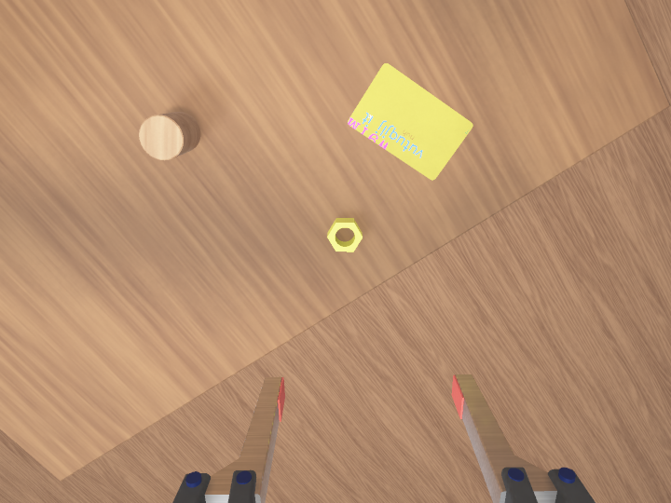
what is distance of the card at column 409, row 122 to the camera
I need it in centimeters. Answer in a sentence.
The card at column 409, row 122 is at a depth of 36 cm.
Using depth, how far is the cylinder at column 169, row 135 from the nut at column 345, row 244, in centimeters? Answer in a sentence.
As the crow flies, the cylinder at column 169, row 135 to the nut at column 345, row 244 is 16 cm.
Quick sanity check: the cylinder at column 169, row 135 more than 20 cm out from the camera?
Yes.
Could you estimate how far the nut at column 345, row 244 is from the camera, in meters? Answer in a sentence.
The nut at column 345, row 244 appears at a camera distance of 0.39 m.
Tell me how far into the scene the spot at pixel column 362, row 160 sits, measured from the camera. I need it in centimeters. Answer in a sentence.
The spot at pixel column 362, row 160 has a depth from the camera of 37 cm.
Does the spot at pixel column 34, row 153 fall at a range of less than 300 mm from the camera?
No.
